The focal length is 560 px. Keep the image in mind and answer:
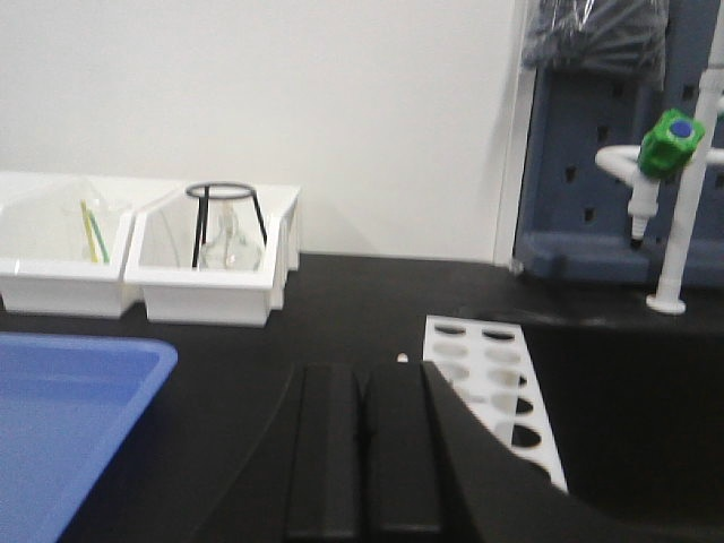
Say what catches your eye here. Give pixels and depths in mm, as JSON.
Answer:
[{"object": "white bins", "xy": [204, 296], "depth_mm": 596}, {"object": "rack", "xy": [473, 353], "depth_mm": 367}]

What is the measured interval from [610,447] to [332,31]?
23.81 inches

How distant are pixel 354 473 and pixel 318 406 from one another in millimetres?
19

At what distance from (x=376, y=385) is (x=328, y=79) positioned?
28.97 inches

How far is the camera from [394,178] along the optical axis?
82.3 cm

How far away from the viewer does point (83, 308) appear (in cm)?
61.6

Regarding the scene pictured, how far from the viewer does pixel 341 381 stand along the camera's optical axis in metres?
0.10

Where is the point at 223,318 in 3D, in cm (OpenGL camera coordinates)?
(-15.0, -6.3, -60.9)

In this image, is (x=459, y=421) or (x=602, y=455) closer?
(x=459, y=421)

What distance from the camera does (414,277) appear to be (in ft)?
2.52

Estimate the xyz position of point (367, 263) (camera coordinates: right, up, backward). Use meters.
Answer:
(0.006, -0.005, -0.824)

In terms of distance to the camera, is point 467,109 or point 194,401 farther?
point 467,109

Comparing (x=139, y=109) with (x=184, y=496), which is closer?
(x=184, y=496)

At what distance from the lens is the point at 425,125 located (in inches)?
31.40

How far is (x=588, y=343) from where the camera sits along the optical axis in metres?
0.62

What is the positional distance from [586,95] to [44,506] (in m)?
0.73

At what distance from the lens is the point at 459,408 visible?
0.316 ft

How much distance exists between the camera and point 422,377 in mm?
107
